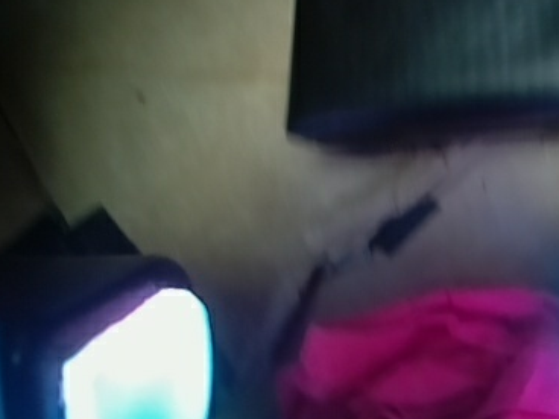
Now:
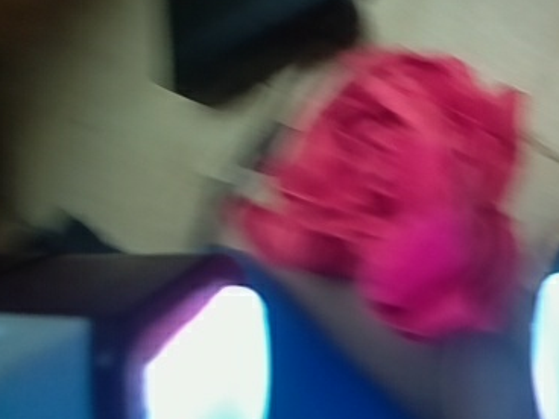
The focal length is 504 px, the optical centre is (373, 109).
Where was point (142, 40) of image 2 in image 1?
[254, 3]
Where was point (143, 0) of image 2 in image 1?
out of view
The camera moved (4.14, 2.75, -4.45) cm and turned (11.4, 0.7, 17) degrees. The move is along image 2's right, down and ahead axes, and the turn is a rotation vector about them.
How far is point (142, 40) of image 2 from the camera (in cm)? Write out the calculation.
Match in image 1: (254, 3)
Lens distortion: small
With the camera's turn undone = (254, 3) rotated by (-11.4, -0.7, -17) degrees = (238, 143)
Disparity in y = 143 − 40 = 103 px
Pixels from centre = 143 − 109 = 34 px
Depth = (focal length × move down − pixels from centre × move ahead) ÷ disparity = (504 × 2.75 − 34 × (-4.45)) ÷ 103 = (1386 − (-151.3)) ÷ 103 = 1537.3 ÷ 103 = 14.9 cm
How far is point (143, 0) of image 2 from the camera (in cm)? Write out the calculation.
Match in image 1: out of view, so can't triangulate
Depth ≈ 15.1 cm
